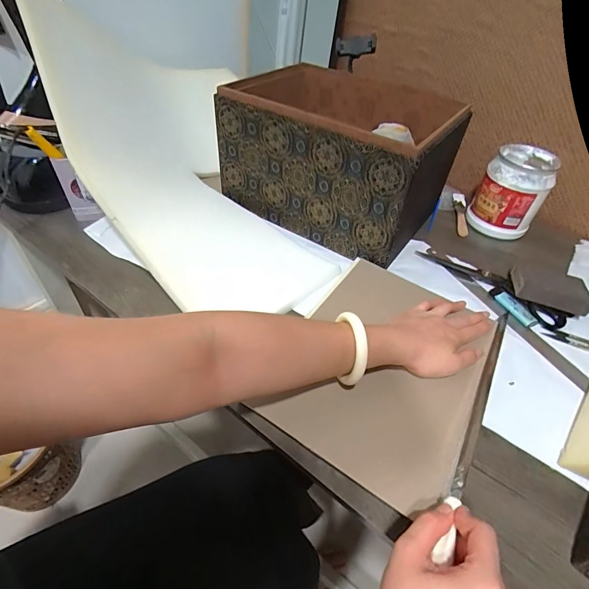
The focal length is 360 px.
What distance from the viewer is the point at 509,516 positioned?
0.352m

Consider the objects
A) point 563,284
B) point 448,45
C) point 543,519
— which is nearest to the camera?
point 543,519

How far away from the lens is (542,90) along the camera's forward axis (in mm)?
684

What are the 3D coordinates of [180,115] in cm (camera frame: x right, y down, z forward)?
(-35.9, -56.3, 112.0)

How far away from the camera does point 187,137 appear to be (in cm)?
121.6

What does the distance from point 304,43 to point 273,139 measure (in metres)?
0.610

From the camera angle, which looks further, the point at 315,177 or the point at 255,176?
the point at 255,176

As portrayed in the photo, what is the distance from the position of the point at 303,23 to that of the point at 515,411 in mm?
1024

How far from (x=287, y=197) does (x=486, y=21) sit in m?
0.512

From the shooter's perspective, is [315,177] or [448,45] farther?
[448,45]

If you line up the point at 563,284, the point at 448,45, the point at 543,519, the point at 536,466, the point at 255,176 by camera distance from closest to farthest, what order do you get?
1. the point at 543,519
2. the point at 536,466
3. the point at 563,284
4. the point at 255,176
5. the point at 448,45

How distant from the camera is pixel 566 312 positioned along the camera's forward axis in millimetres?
554

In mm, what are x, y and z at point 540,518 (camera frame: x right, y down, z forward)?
(245, 223, 355)

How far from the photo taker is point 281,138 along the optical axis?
22.14 inches

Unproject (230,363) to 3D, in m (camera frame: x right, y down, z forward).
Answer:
(-0.055, 0.059, 0.307)

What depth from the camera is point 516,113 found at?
722 mm

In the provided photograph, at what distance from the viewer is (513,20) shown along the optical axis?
65.2 cm

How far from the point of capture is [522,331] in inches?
20.83

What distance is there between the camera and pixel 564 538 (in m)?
0.342

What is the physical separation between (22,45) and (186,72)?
0.376 meters

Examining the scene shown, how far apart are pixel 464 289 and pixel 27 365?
59.1cm

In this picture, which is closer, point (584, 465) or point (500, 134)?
point (584, 465)

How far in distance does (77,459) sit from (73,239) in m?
0.738
